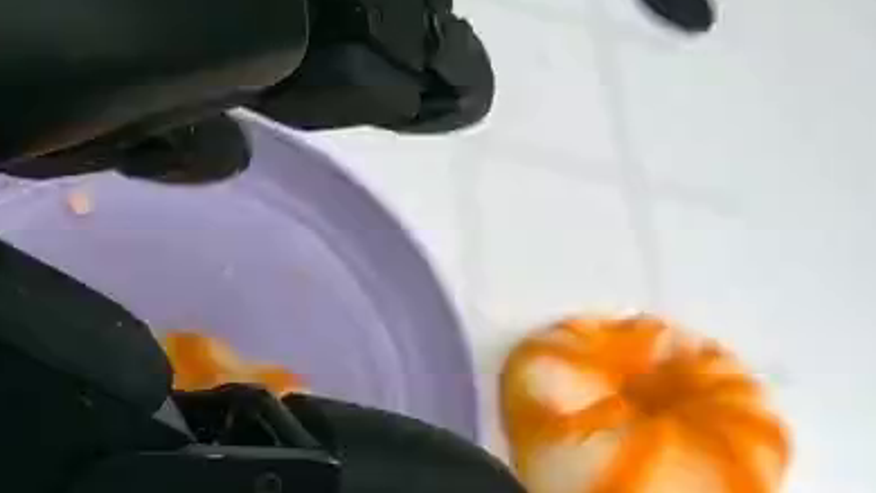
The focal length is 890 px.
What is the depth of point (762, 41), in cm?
48.2
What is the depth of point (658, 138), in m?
0.41
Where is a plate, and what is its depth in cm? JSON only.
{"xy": [426, 327], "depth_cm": 29.6}
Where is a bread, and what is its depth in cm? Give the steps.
Pixel: (649, 449)
Endpoints: (510, 456), (791, 456)
Apparent size = 791 - 510 = 281 px
Actual size ≈ 9.5 cm
Distance = focal length * actual size / apparent size = 890 * 9.5 / 281 = 30.1 cm
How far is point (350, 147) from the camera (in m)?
0.35
